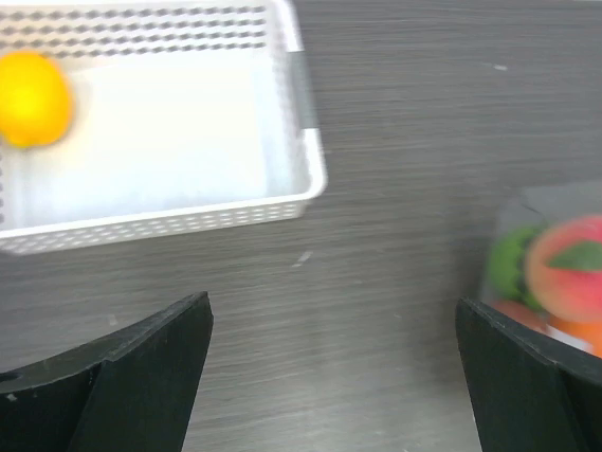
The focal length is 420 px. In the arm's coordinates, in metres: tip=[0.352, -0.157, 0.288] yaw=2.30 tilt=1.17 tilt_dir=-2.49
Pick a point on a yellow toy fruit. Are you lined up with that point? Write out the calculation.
Yellow toy fruit: at (36, 101)
Going straight down, the gripper lands at: (284, 347)
Gap right in the picture: about -0.227 m
Gap up in the picture: about 0.200 m
Picture right, in the arm's axes = (cos(yaw), sin(yaw)) = (cos(2.30), sin(2.30)) = (-0.666, 0.746)
Picture up, in the arm's axes = (-sin(yaw), cos(yaw)) = (-0.746, -0.666)
Move = gap right * picture right + gap up * picture up = -0.227 * (-0.666, 0.746) + 0.200 * (-0.746, -0.666) = (0.002, -0.303) m
Goal = tip + move = (0.352, -0.157) + (0.002, -0.303) = (0.354, -0.460) m
Length of the move = sqrt(0.002^2 + (-0.303)^2) = 0.303 m
Lined up (within 0.02 m)? 0.303 >= 0.02, so no
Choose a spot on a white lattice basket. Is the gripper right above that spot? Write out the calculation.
White lattice basket: at (194, 137)
Going straight down, the gripper lands at: (284, 347)
Gap right in the picture: about -0.105 m
Gap up in the picture: about 0.213 m
Picture right, in the arm's axes = (cos(yaw), sin(yaw)) = (cos(2.30), sin(2.30)) = (-0.666, 0.746)
Picture up, in the arm's axes = (-sin(yaw), cos(yaw)) = (-0.746, -0.666)
Move = gap right * picture right + gap up * picture up = -0.105 * (-0.666, 0.746) + 0.213 * (-0.746, -0.666) = (-0.089, -0.220) m
Goal = tip + move = (0.352, -0.157) + (-0.089, -0.220) = (0.263, -0.377) m
Length of the move = sqrt((-0.089)^2 + (-0.220)^2) = 0.237 m
Lined up (within 0.02 m)? 0.237 >= 0.02, so no
